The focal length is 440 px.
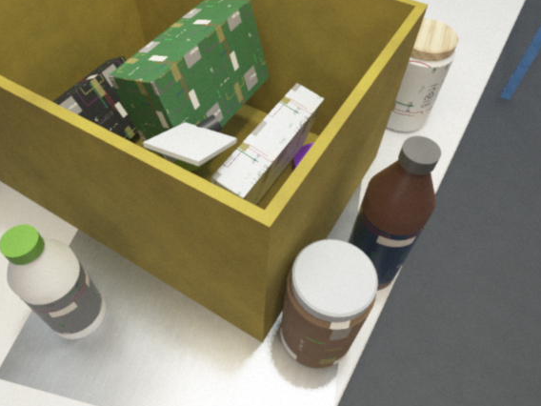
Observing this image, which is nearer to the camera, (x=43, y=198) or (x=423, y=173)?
(x=423, y=173)

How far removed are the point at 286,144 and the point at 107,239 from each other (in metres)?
0.23

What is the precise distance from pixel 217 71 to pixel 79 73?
0.24 m

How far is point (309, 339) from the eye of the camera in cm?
37.7

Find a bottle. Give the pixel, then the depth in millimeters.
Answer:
[396,208], 374 millimeters

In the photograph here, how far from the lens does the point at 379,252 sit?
1.389ft

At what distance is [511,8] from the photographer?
2.749 ft

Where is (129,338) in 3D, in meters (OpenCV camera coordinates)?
(-0.145, 0.139, 0.449)

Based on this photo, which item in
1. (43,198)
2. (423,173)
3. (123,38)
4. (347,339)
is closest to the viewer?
(423,173)

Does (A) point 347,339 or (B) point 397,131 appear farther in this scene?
(B) point 397,131

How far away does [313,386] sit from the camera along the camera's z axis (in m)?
0.43

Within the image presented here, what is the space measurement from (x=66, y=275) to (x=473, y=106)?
0.61 m

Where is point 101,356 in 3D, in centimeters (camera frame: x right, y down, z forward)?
(-16.9, 15.4, 43.7)

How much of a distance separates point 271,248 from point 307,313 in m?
0.08

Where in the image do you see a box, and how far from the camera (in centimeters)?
(193, 70), 44.1 centimeters

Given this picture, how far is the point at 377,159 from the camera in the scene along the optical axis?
0.60 metres

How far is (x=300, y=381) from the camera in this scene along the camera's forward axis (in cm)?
43.1

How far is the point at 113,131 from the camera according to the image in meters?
0.56

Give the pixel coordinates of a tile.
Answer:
(190, 143)

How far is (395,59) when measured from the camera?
0.40m
